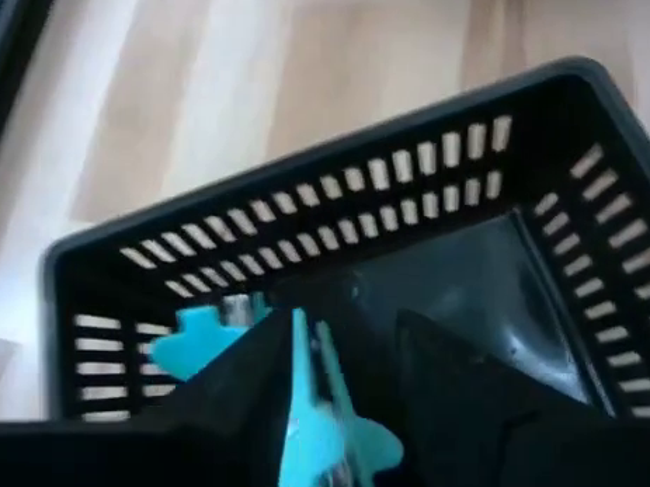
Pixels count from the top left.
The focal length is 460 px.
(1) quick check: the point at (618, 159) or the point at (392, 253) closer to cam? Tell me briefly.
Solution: The point at (618, 159), it seems.
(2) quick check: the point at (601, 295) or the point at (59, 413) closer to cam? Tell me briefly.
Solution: The point at (59, 413), it seems.
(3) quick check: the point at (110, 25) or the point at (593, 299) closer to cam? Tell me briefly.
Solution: The point at (593, 299), it seems.
